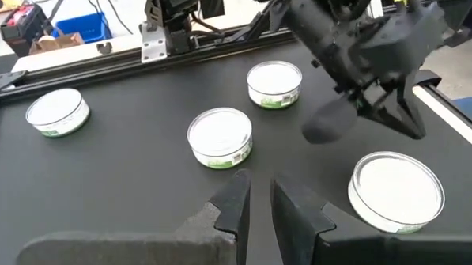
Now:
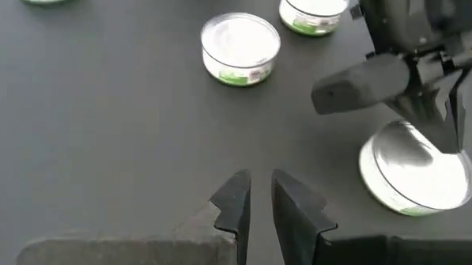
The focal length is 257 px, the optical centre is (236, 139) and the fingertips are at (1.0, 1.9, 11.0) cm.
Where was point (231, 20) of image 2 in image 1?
[207, 117]
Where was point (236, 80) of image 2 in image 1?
[223, 164]
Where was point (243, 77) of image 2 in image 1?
[227, 161]
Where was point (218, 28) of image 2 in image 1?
[199, 127]
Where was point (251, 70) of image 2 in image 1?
[232, 155]
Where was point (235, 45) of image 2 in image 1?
[215, 137]
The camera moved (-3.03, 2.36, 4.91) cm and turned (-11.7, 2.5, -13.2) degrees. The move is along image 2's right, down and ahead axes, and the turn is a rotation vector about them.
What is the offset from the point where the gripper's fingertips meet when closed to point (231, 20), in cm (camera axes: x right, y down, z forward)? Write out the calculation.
Same point in image 1: (207, 117)
Lens distortion: small
Corrected for the turn = (207, 117) rotated by (11.7, -2.5, 13.2) degrees = (206, 55)
Parallax in y = 55 - 20 = 35 px
Pixels from centre = 55 - 139 = -84 px
Depth = (focal length × move down - pixels from centre × move ahead) / parallax = (257 × 2.36 - (-84) × 4.91) / 35 = (606.52 - (-412.44)) / 35 = 1018.96 / 35 = 29.1 cm
Right of the camera = (x - centre x) × depth / focal length = (231 - 236) × 29.1 / 257 = -0.6 cm
Down from the camera = (y - centre y) × depth / focal length = (20 - 139) × 29.1 / 257 = -13.5 cm
From the fingertips = (right, down, depth) - fingertips = (-0.6, -13.5, 29.1) - (1.0, 1.9, 11.0) = (-1.6, -15.4, 18.1) cm
Would the fingertips close on that exact spot? no
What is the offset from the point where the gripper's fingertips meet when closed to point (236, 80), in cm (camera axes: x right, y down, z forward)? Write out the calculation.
Same point in image 1: (223, 164)
Lens distortion: small
Corrected for the turn = (223, 164) rotated by (11.7, -2.5, 13.2) degrees = (212, 107)
Parallax in y = 107 - 80 = 27 px
Pixels from centre = 107 - 139 = -32 px
Depth = (focal length × move down - pixels from centre × move ahead) / parallax = (257 × 2.36 - (-32) × 4.91) / 27 = (606.52 - (-157.12)) / 27 = 763.64 / 27 = 28.3 cm
Right of the camera = (x - centre x) × depth / focal length = (236 - 236) × 28.3 / 257 = 0.0 cm
Down from the camera = (y - centre y) × depth / focal length = (80 - 139) × 28.3 / 257 = -6.5 cm
From the fingertips = (right, down, depth) - fingertips = (0.0, -6.5, 28.3) - (1.0, 1.9, 11.0) = (-1.0, -8.4, 17.3) cm
Would the fingertips close on that exact spot? no
